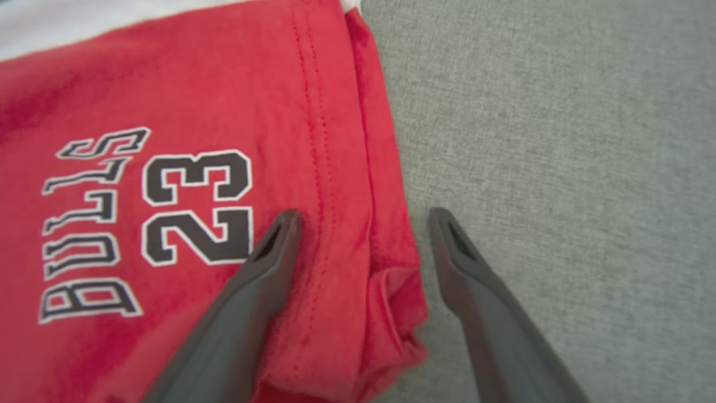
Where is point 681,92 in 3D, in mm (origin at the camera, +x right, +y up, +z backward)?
(123, 42, -119)

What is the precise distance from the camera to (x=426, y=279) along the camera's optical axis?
10.1cm

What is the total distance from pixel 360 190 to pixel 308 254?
25 mm

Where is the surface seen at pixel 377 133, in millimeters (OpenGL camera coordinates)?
(7, 23, -109)

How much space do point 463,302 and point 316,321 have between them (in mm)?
38

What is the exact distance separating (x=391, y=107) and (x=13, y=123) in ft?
0.42

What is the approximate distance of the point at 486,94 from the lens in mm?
117

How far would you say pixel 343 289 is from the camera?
0.295 feet

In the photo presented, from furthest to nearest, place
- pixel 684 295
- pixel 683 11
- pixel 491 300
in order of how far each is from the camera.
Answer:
pixel 683 11 → pixel 684 295 → pixel 491 300

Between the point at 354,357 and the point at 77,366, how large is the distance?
0.07 meters

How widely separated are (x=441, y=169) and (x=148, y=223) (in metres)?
0.09

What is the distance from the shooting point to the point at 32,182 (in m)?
0.09

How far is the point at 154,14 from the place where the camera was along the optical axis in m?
0.11

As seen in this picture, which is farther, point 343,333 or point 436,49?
point 436,49

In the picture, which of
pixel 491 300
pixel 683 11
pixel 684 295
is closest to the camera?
pixel 491 300

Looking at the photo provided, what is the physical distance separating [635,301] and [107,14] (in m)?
0.20

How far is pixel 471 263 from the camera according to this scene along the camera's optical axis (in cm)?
8.3

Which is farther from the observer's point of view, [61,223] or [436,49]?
[436,49]

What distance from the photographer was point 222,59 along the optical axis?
0.11 meters

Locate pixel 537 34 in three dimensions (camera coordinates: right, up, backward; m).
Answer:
(0.071, 0.066, -0.126)

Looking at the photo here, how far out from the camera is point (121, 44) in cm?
10.9

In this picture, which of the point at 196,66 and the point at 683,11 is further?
the point at 683,11

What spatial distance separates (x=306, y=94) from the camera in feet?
0.35
